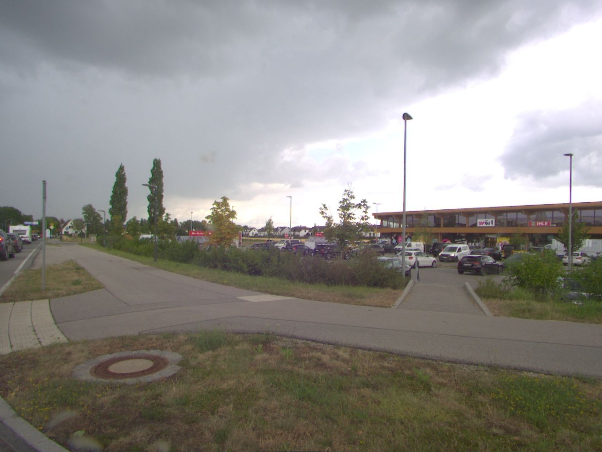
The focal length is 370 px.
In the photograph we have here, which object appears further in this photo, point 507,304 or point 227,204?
point 227,204

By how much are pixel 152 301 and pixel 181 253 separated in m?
19.0

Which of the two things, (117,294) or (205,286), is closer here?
(117,294)

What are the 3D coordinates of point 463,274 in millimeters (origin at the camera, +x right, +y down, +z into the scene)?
(11967, 3468, 27273)

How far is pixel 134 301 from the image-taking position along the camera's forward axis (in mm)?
7696

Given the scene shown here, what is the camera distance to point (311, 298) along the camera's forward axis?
8.82 meters

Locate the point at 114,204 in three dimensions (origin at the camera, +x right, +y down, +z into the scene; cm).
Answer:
(-3837, -427, 7552)

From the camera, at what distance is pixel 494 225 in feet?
206

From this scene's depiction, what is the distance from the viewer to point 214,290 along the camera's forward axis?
987 cm

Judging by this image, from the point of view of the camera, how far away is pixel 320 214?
630 inches

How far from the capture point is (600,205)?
56.2m

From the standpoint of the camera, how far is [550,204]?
6152 cm

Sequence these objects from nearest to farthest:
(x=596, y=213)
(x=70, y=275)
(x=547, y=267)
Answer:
(x=547, y=267)
(x=70, y=275)
(x=596, y=213)

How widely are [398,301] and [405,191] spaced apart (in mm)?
10330

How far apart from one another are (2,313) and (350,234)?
12.3 m

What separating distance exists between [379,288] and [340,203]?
530cm

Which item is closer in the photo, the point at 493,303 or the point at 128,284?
the point at 493,303

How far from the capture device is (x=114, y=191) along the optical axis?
2985 inches

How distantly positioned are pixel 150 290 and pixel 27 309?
278 centimetres

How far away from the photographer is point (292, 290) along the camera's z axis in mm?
9759

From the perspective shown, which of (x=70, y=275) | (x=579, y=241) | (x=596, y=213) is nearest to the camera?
(x=70, y=275)

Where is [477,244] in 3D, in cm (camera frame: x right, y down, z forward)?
(3132, 321, 6593)

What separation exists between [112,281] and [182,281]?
6.62ft
